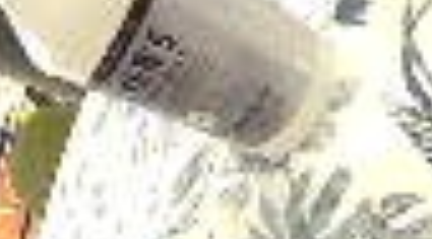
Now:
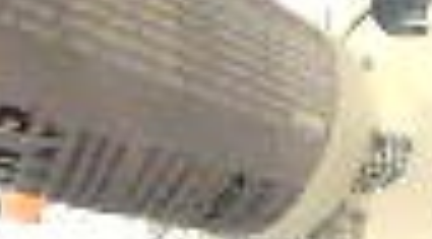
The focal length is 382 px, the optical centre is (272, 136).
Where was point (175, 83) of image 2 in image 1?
[239, 37]
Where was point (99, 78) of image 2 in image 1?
[208, 27]
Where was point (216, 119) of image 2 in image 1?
[257, 55]
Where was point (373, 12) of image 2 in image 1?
[336, 15]
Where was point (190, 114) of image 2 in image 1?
[246, 51]
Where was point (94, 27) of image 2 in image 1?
[207, 4]
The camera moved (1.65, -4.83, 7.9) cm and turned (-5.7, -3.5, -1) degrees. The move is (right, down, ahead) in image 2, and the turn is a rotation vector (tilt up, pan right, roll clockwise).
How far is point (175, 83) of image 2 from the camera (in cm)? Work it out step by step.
Same point in image 1: (239, 37)
Lens distortion: small
With the camera's turn undone = (239, 37) rotated by (5.7, 3.5, 1) degrees = (264, -5)
Shift in x = 264 - 175 = 89 px
Pixels from centre = 264 - 272 = -8 px
Depth = (focal length * move right - pixels from centre * move ahead) / shift = (382 * 1.65 - (-8) * 7.9) / 89 = (630.3 - (-63.2)) / 89 = 693.5 / 89 = 7.8 cm
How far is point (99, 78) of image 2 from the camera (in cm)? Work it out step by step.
Same point in image 1: (208, 27)
Lens distortion: too large to triangulate
Estimated depth ≈ 6.7 cm
